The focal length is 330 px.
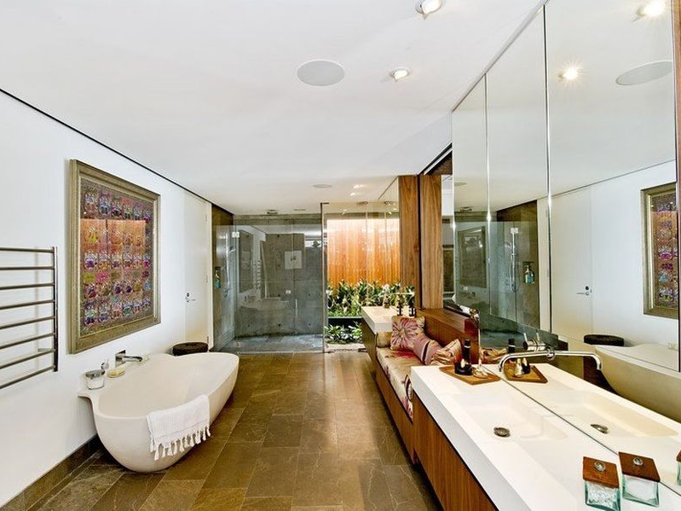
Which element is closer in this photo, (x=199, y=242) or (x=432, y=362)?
(x=432, y=362)

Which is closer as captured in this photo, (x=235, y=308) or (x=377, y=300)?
(x=377, y=300)

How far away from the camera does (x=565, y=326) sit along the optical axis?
136 centimetres

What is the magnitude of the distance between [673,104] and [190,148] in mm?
3217

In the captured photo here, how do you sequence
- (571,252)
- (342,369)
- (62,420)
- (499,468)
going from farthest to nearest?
(342,369)
(62,420)
(571,252)
(499,468)

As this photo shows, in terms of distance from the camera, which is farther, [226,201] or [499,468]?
[226,201]

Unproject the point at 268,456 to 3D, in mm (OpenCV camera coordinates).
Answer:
(-579, 1610, 2670)

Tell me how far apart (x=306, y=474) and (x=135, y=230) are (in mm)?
2800

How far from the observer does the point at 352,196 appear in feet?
18.0

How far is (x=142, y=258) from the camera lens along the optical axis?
11.7 feet

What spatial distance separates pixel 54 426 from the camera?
2361mm

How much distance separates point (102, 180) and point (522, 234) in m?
3.24

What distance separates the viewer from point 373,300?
5690 mm

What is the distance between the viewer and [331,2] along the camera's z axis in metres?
1.31

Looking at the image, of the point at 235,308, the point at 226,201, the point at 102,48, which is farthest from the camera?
the point at 235,308

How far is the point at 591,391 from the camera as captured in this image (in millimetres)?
1233

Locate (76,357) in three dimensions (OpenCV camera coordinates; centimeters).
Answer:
(-204, 78, 260)

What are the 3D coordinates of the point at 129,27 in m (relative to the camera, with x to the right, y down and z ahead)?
(-0.91, -0.98, 1.44)

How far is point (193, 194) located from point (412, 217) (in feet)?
10.7

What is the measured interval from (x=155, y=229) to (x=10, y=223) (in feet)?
5.62

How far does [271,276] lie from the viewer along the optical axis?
681 centimetres

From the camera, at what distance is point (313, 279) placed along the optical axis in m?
6.80

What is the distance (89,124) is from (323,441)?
3.11 meters
